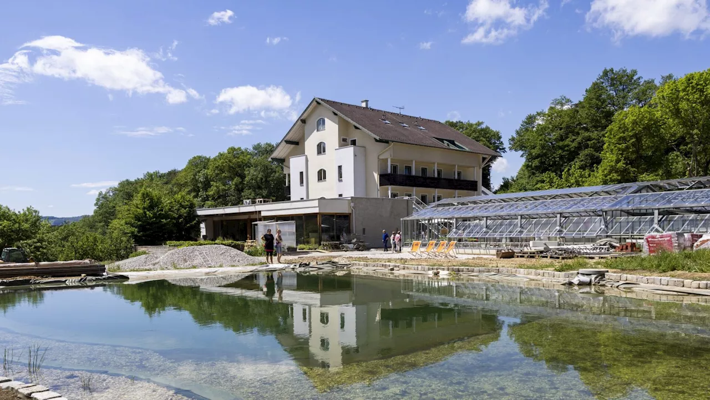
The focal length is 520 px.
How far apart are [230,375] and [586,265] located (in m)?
12.7

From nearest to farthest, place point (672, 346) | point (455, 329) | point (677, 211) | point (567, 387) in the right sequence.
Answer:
1. point (567, 387)
2. point (672, 346)
3. point (455, 329)
4. point (677, 211)

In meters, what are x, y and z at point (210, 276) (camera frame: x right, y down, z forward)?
(-5.34, 2.82, 19.31)

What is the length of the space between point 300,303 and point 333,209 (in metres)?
20.8

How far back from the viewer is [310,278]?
1828cm

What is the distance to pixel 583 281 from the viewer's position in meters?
14.2

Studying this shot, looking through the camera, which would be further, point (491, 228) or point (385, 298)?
point (491, 228)

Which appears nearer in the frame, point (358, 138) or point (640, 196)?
point (640, 196)

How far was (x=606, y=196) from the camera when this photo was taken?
24.9 m

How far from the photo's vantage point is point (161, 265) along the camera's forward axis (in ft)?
71.2

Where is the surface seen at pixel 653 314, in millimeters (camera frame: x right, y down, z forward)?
(5669, 2167, 9938)

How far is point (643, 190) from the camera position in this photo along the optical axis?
2583 cm

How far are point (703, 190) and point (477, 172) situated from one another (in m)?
23.6

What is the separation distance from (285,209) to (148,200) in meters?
8.62

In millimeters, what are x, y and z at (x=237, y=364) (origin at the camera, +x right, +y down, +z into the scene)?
(-1565, 2177, 6941)

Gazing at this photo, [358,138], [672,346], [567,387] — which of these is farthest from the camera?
[358,138]

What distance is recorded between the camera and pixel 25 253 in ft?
76.0

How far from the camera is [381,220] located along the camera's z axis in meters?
35.1

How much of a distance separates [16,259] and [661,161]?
3829cm

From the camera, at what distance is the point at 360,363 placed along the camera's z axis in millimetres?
6945

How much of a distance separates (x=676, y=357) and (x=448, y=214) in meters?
23.9

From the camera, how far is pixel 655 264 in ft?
46.2

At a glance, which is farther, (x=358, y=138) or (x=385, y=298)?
(x=358, y=138)
